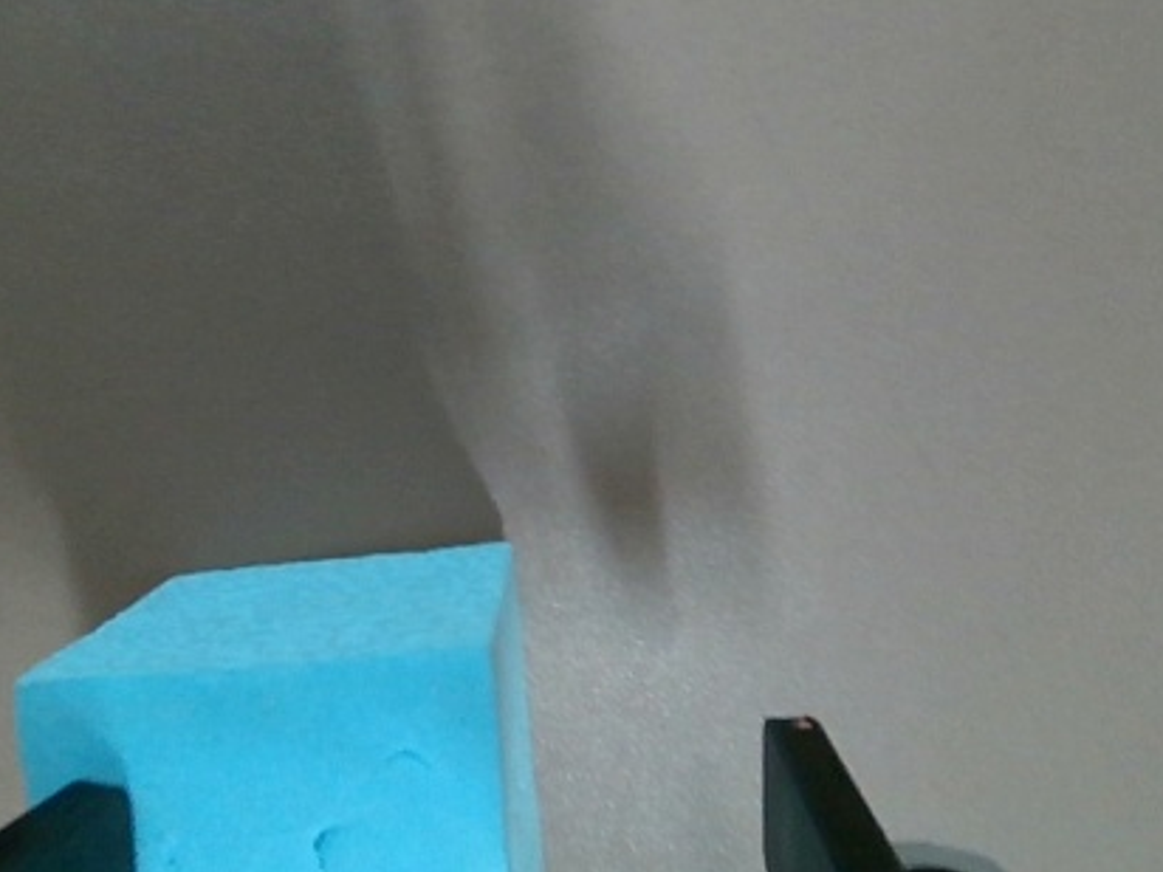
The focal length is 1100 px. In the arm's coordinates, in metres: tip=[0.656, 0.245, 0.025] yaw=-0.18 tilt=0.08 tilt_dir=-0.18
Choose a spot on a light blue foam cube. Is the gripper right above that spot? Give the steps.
Light blue foam cube: pixel (303, 788)
Going straight down, the gripper lands at: (445, 735)
Error right in the image ≈ -0.017 m
Error up in the image ≈ 0.009 m, after correcting for the viewing angle (in raw pixels, the point is below the landing spot)
Image right, in the arm's axes = (cos(yaw), sin(yaw)) = (cos(-0.18), sin(-0.18)) = (0.984, -0.179)
Image up, in the arm's axes = (-sin(yaw), cos(yaw)) = (0.179, 0.984)
Move = error right × image right + error up × image up = -0.017 × (0.984, -0.179) + 0.009 × (0.179, 0.984) = (-0.015, 0.012) m
Target = tip + move = (0.656, 0.245) + (-0.015, 0.012) = (0.641, 0.257) m
Distance to move = √((-0.015)² + 0.012²) = 0.019 m
Lined up (within 0.02 m)? 0.019 < 0.02, so yes
